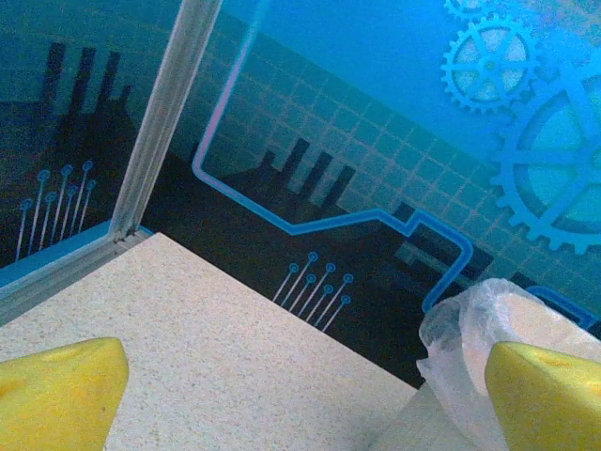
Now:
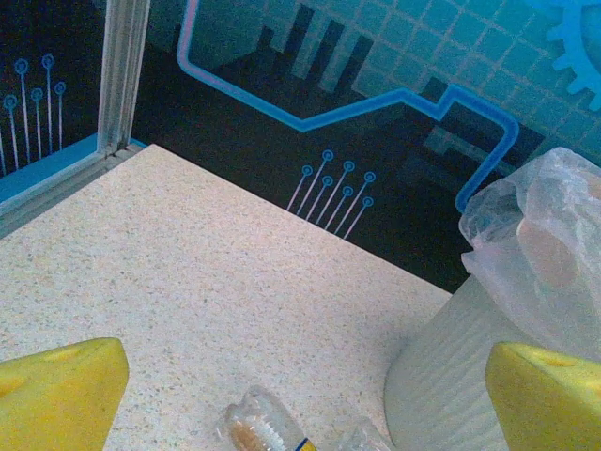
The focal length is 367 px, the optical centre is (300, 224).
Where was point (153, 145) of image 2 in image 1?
[159, 233]
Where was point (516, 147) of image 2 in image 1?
[471, 264]
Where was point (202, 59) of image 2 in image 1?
[213, 169]
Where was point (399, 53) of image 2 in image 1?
[376, 181]
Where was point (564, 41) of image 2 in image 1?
[503, 187]
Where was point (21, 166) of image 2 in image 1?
[43, 247]
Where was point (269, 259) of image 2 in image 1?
[253, 348]
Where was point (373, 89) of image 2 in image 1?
[354, 207]
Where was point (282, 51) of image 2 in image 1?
[280, 170]
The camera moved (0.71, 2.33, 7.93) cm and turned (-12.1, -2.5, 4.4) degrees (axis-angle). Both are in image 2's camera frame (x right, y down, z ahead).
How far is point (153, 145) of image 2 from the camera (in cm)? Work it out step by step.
Match in image 1: (159, 233)
Lens distortion: small
Without the rotation = (159, 233) rotated by (12.1, 2.5, -4.4) degrees = (173, 166)
Shift in y = 166 - 145 = 21 px
Pixels from centre = 166 - 224 = -58 px
Depth = (focal length × move down - pixels from centre × move ahead) / shift = (367 × 2.33 - (-58) × 7.93) / 21 = (855.11 - (-459.94)) / 21 = 1315.05 / 21 = 62.6 cm
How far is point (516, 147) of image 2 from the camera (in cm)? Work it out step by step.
Match in image 1: (471, 264)
Lens distortion: small
Without the rotation = (471, 264) rotated by (12.1, 2.5, -4.4) degrees = (491, 172)
Shift in x = 491 - 516 = -25 px
Pixels from centre = 491 - 300 = 191 px
Depth = (focal length × move right - pixels from centre × move ahead) / shift = (367 × 0.71 - 191 × 7.93) / (-25) = (260.57 - 1514.63) / (-25) = -1254.06 / (-25) = 50.2 cm
